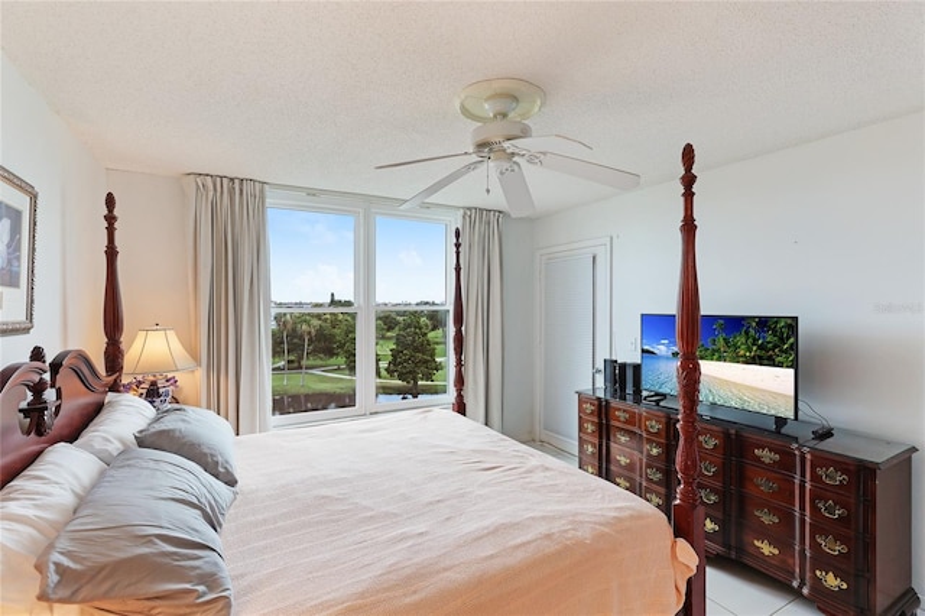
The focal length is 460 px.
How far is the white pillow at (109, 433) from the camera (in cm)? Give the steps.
Endpoints: (138, 396), (96, 457)
True span ~ 29.6 cm
Span in the image = sqrt((138 - 96)**2 + (457 - 396)**2) = 74 px
Depth = focal length * true span / span in the image = 460 * 29.6 / 74 = 184.0 cm
